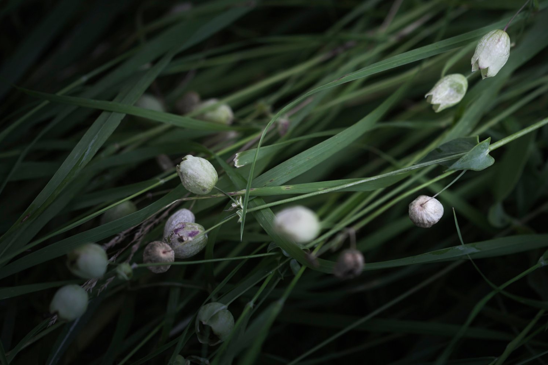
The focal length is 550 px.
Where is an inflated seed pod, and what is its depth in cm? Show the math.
Pixel: (491, 53)
Endpoints: (481, 77), (504, 31)
Apparent span = sqrt((504 - 481)^2 + (77 - 31)^2) = 51 px
True span: about 1.5 cm
Distance = focal length * true span / apparent span = 550 * 1.5 / 51 = 16.2 cm
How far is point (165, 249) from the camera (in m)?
0.156
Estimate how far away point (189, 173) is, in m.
0.159
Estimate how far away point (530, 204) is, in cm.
22.3
